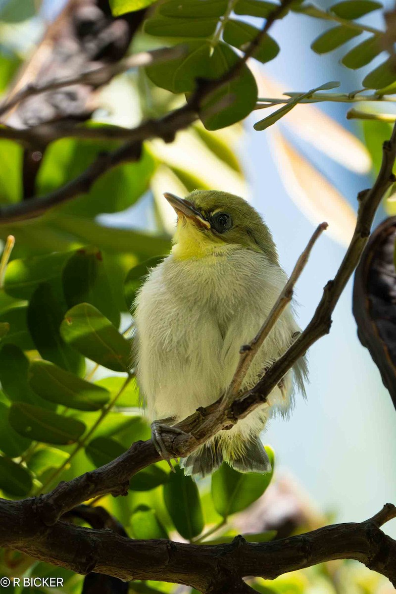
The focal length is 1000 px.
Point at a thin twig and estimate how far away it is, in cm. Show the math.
Pixel: (270, 321)
Edges: (222, 404), (323, 222)
Span in the image = √((323 - 222)² + (404 - 222)²) = 208 px
Actual span ≈ 5.1 cm
Depth = focal length · actual span / span in the image = 1000 · 5.1 / 208 = 24.5 cm
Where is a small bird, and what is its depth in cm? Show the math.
Pixel: (212, 327)
Edges: (212, 470), (215, 192)
Span in the image = √((215 - 212)² + (470 - 192)²) = 278 px
Actual span ≈ 8.7 cm
Depth = focal length · actual span / span in the image = 1000 · 8.7 / 278 = 31.3 cm
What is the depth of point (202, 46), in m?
0.265
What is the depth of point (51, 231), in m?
0.349
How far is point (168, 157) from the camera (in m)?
0.435
